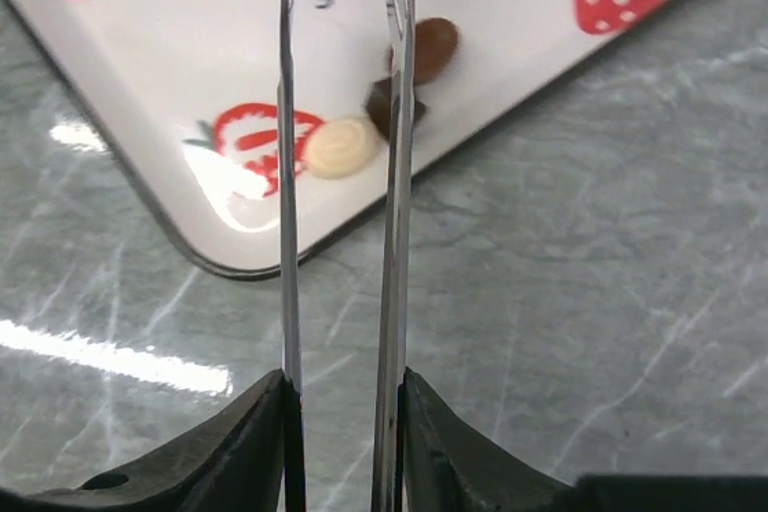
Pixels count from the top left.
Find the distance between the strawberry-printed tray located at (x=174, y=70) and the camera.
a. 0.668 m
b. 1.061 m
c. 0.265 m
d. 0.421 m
c.
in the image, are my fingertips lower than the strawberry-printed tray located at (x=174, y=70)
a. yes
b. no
a.
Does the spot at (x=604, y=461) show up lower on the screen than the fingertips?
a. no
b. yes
b.
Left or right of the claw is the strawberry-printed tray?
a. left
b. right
a.
